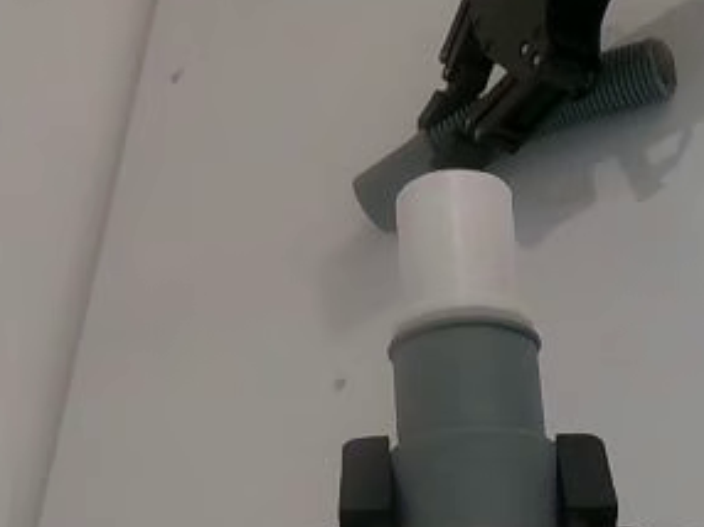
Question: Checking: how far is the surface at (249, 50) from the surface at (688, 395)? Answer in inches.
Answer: 13.2

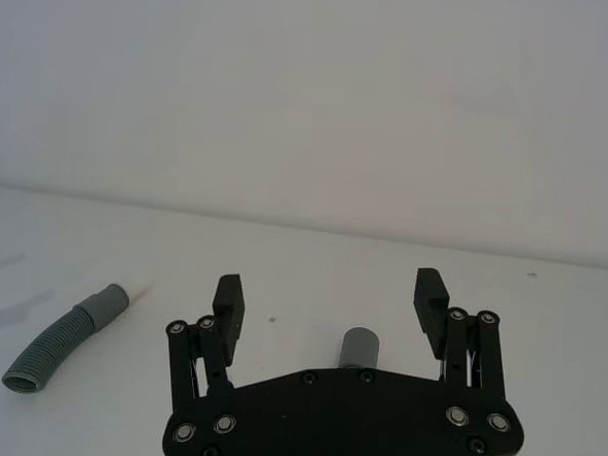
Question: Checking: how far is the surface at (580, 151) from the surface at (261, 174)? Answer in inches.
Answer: 11.7

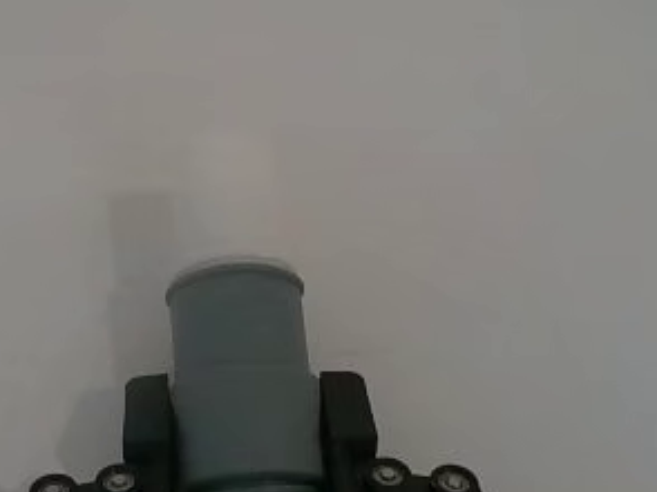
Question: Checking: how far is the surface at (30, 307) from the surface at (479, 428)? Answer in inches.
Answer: 3.9

